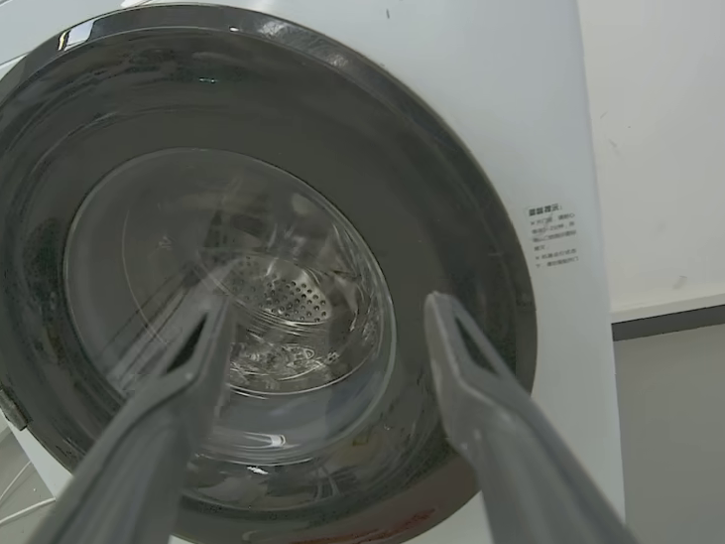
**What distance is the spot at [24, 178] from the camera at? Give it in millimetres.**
Around 375 mm.

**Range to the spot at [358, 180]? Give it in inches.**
Around 13.0 in.

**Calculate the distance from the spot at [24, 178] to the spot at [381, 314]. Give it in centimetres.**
Around 30.8 cm.

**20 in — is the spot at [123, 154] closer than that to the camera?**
Yes.

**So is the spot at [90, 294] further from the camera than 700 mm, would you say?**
No.

